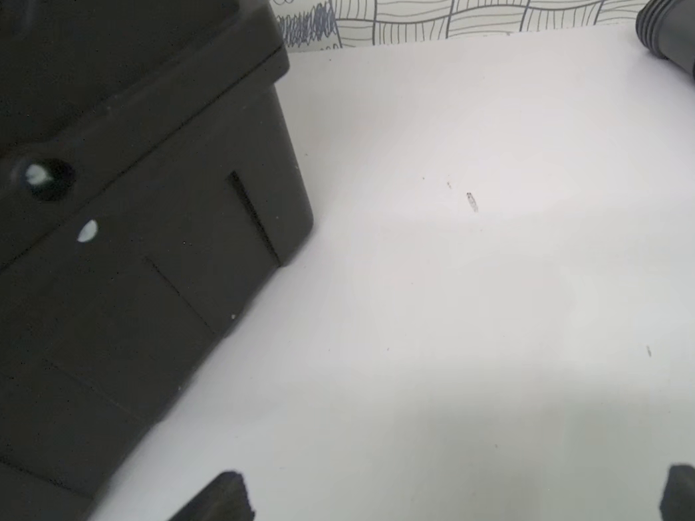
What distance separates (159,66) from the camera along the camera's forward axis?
15.6 cm

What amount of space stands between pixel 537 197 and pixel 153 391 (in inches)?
8.02

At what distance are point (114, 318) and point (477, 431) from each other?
0.134 meters

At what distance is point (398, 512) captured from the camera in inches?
6.49

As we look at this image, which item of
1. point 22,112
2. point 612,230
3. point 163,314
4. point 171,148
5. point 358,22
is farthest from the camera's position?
point 358,22

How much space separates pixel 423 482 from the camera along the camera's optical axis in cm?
16.8

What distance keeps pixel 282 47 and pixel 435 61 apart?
0.213 metres

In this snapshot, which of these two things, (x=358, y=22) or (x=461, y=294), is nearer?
(x=461, y=294)

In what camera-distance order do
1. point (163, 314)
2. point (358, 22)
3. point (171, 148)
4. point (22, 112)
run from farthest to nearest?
point (358, 22), point (163, 314), point (171, 148), point (22, 112)

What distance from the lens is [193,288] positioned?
0.199 meters

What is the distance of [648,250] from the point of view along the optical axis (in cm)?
19.9

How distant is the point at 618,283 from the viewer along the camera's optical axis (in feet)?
0.634

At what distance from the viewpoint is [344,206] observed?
274 mm

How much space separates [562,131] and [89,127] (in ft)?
0.821

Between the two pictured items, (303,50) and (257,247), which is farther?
(303,50)

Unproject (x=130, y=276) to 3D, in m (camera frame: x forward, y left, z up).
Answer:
(0.171, 0.069, -0.005)

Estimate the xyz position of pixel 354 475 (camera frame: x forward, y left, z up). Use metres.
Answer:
(0.178, -0.005, -0.076)

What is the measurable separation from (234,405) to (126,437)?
3.8 cm

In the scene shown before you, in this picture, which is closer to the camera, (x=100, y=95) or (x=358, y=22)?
(x=100, y=95)

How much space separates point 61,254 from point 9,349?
0.091 ft

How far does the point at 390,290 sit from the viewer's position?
0.227 metres

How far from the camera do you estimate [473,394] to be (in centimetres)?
18.3

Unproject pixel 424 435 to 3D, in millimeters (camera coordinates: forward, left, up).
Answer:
(178, -32, -65)
